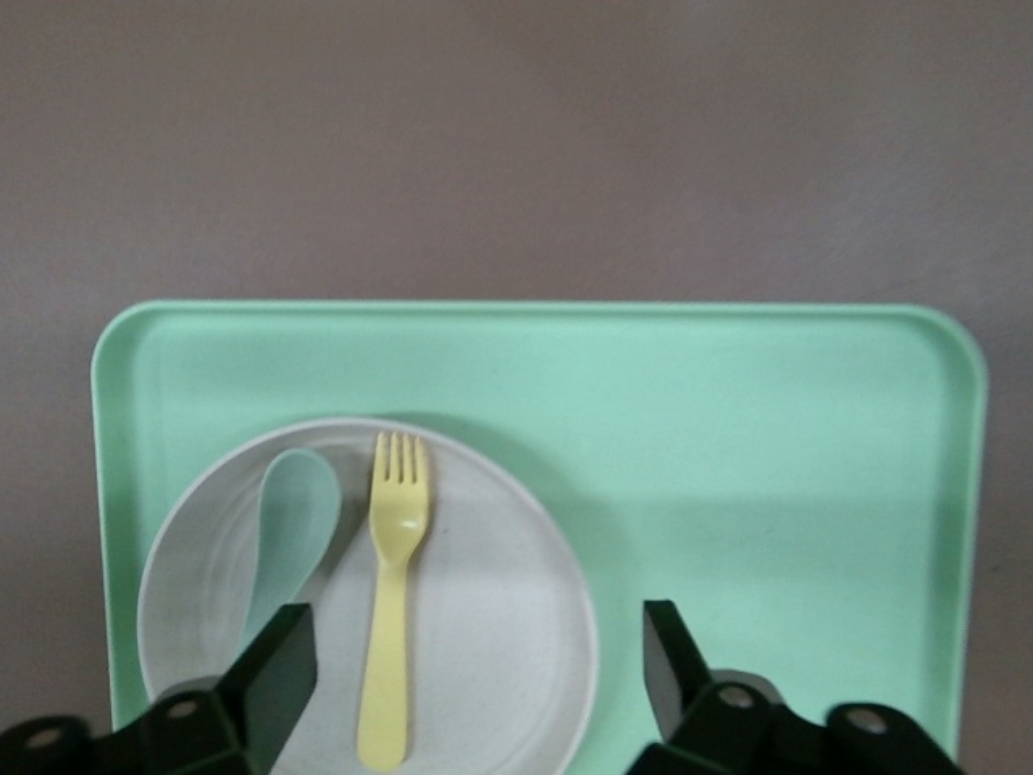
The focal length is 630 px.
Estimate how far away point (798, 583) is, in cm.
27.4
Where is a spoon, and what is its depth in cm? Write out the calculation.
Location: (299, 504)
Edge pixels: (258, 545), (324, 554)
Apparent span = √((324 − 258)² + (554 − 545)²) = 67 px
Physical span ≈ 3.0 cm
Distance from the camera = focal length × physical span ÷ apparent span = 630 × 3.0 ÷ 67 = 28.2 cm
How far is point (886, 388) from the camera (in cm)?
26.3
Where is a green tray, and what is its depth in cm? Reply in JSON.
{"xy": [762, 467], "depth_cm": 27.0}
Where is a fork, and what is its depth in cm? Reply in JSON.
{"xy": [399, 488], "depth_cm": 26.9}
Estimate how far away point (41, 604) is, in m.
0.31
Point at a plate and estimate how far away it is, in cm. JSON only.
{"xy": [504, 654], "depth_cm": 28.7}
